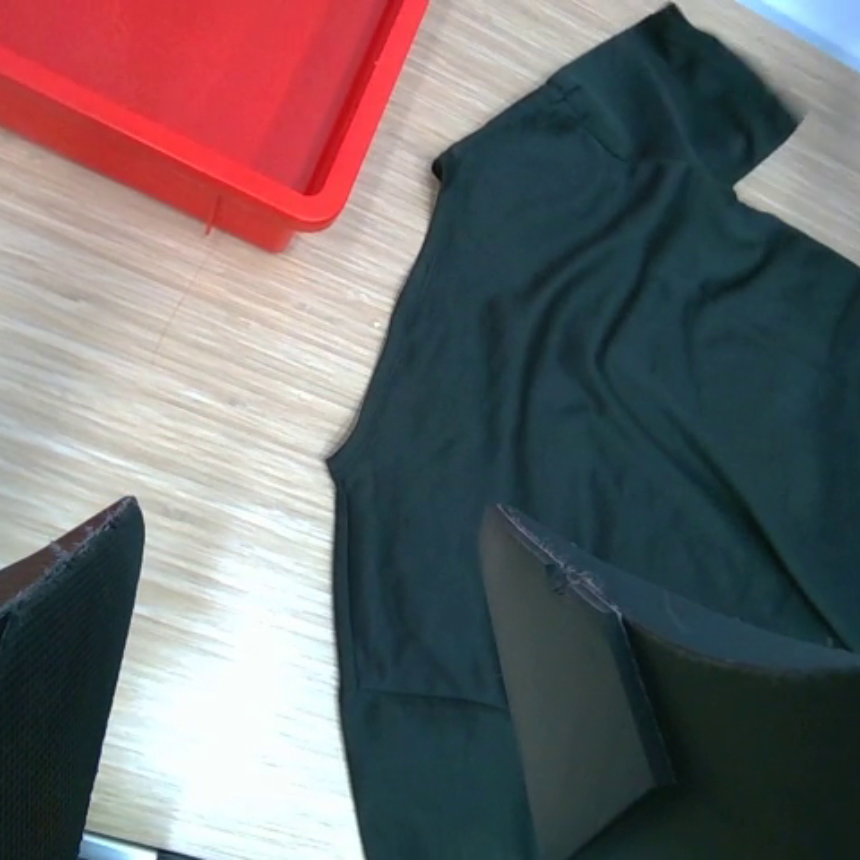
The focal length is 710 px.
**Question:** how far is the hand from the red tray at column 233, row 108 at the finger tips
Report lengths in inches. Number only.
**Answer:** 13.7

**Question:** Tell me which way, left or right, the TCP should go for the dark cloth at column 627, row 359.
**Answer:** right

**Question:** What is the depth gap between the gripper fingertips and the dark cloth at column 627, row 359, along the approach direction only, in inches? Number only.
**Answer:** 9.8

